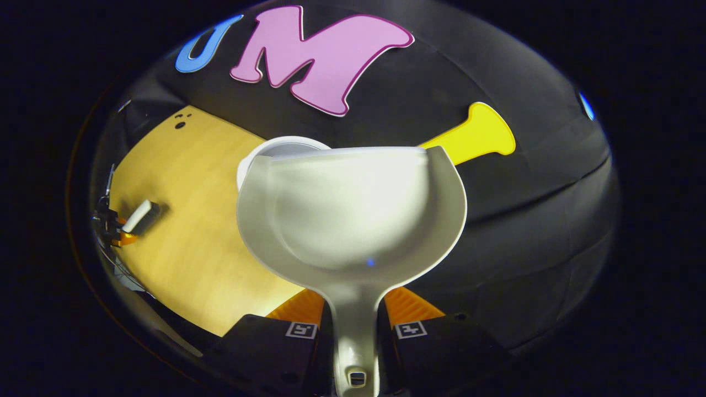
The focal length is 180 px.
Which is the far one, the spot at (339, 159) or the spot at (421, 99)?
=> The spot at (421, 99).
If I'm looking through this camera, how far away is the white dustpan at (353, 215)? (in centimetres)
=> The white dustpan at (353, 215) sits about 17.5 cm away.
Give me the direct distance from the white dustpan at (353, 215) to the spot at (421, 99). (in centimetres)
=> ~28.7 cm
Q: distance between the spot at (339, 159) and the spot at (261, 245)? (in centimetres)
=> Approximately 12.4 cm.
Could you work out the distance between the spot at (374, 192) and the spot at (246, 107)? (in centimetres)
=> Best guess: 53.0 cm.
